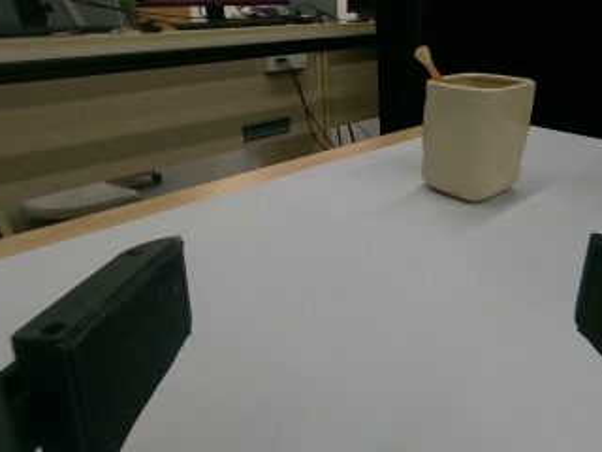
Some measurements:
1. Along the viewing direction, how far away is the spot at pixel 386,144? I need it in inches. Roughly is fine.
24 in
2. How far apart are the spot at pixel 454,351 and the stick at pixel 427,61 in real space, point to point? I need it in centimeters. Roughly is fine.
26 cm
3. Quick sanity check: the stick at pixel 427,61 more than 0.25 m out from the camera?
yes
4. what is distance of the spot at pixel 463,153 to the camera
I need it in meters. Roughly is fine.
0.36 m
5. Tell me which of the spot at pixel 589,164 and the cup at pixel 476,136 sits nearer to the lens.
the cup at pixel 476,136
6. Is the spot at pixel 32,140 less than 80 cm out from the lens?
no
